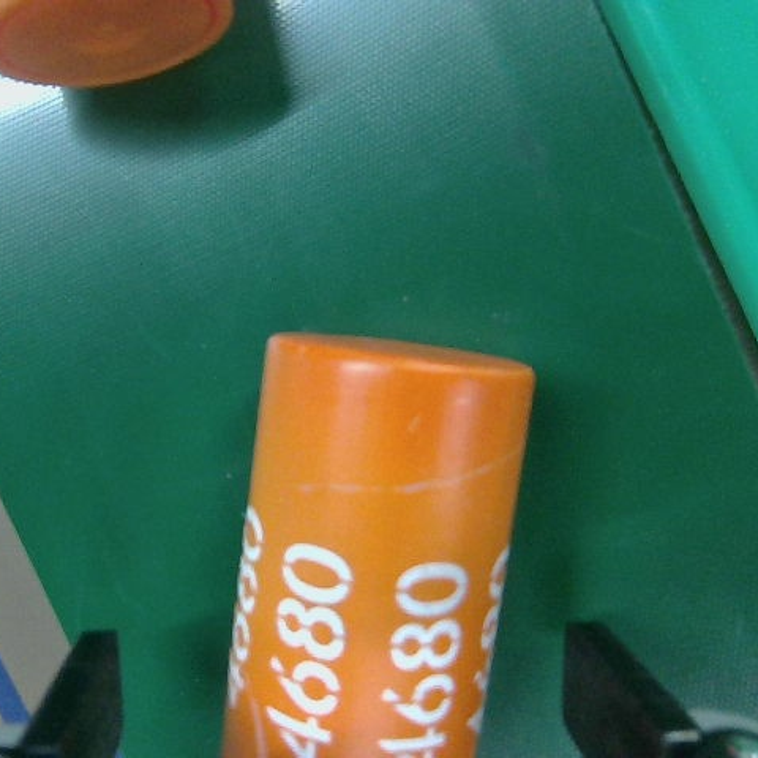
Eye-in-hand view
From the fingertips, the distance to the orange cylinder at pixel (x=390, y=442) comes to 67 mm.
